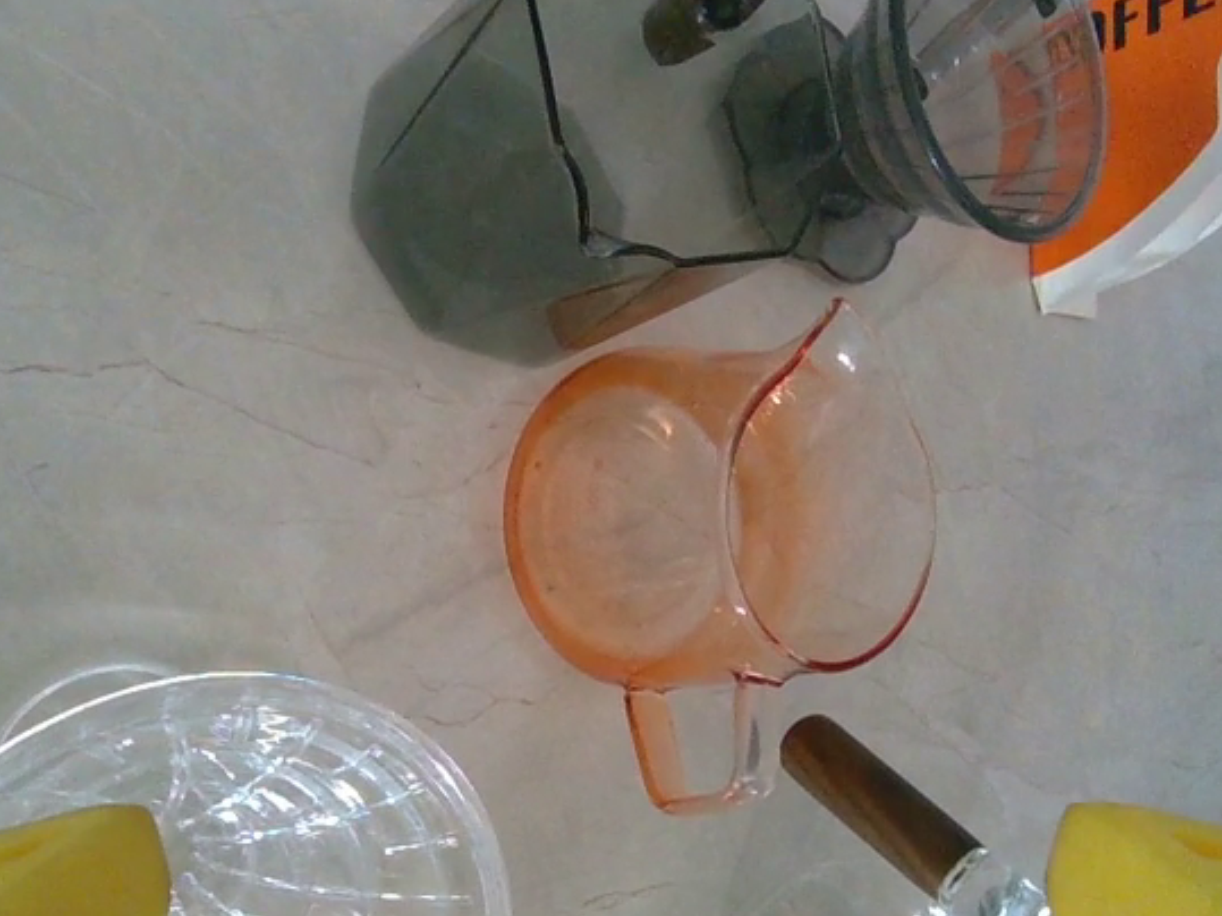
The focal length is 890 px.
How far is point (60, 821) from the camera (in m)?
0.084
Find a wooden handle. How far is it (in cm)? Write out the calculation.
Pixel: (885, 796)
Edge pixels: (787, 731), (962, 875)
Apparent size = √((962 - 787)² + (875 - 731)²) = 227 px
Real size ≈ 6.3 cm
Depth = focal length × real size / apparent size = 890 × 6.3 / 227 = 24.7 cm
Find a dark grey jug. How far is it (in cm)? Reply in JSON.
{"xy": [488, 173], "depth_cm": 18.3}
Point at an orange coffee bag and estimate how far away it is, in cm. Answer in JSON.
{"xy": [1180, 82], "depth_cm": 34.6}
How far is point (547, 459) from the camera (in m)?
0.262
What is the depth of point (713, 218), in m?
0.307
